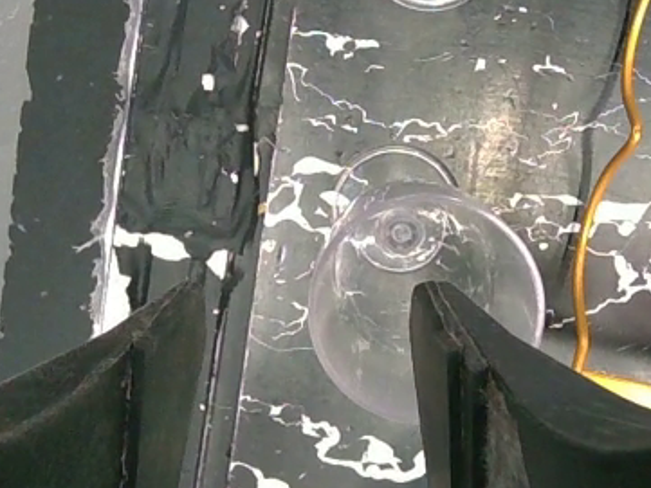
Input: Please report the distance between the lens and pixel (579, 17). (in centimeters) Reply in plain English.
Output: In camera coordinates, pixel (579, 17) has a depth of 34.5 centimeters.
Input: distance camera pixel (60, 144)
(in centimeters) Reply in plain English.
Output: The camera sees pixel (60, 144) at a depth of 37.2 centimeters.
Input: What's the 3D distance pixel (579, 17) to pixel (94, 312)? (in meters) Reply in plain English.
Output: Pixel (94, 312) lies at a distance from pixel (579, 17) of about 0.294 meters.
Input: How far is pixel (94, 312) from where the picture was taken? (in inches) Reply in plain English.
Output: From the viewpoint of this photo, pixel (94, 312) is 15.1 inches away.
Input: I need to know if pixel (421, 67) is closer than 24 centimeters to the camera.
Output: no
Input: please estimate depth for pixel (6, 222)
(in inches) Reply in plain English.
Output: The depth of pixel (6, 222) is 15.0 inches.
